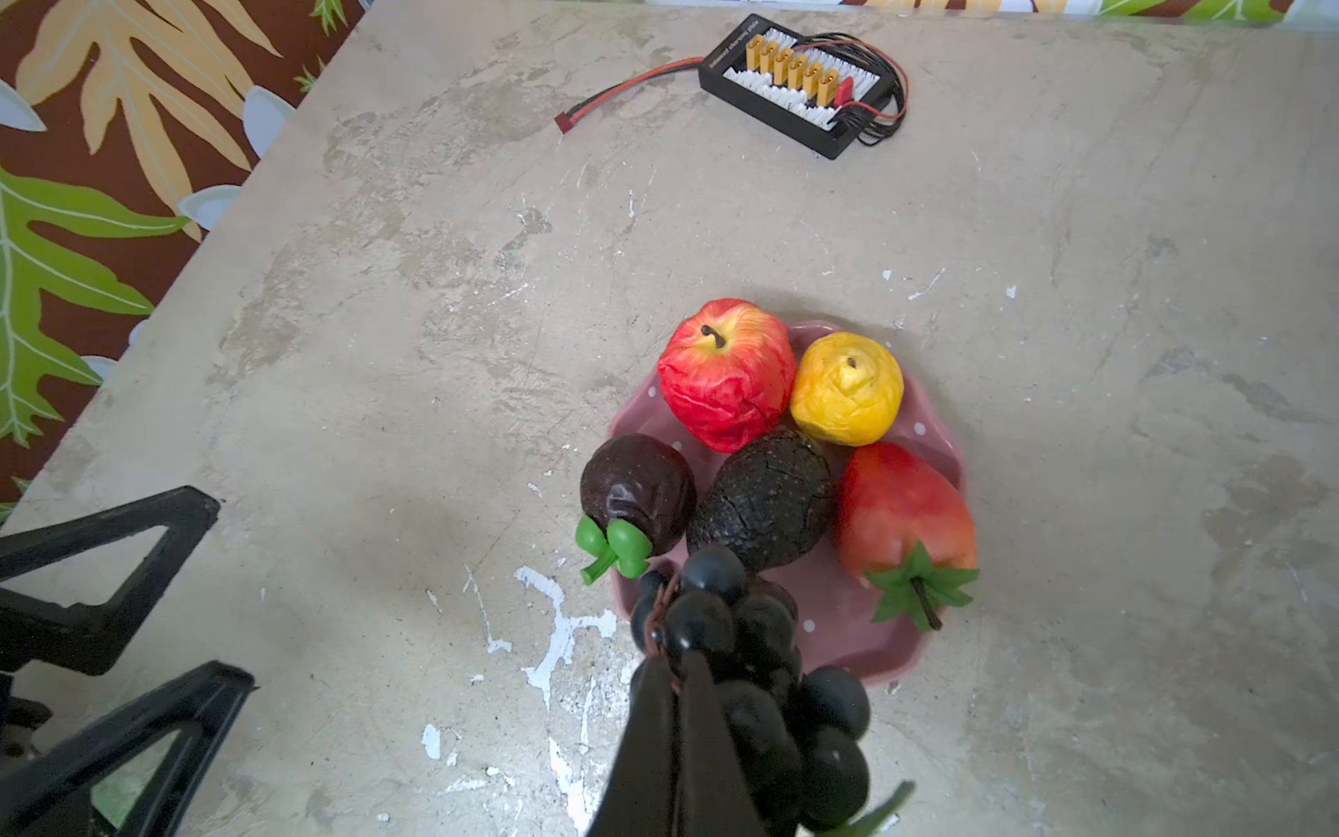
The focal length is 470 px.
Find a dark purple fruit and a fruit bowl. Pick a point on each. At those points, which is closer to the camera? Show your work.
Dark purple fruit: pixel (713, 570), depth ≈ 12.9 cm
Fruit bowl: pixel (876, 649), depth ≈ 22.9 cm
Comparison: 12.9 < 22.9
Closer: dark purple fruit
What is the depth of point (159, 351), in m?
0.425
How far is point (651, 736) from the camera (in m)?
0.072
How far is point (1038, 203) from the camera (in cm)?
30.4
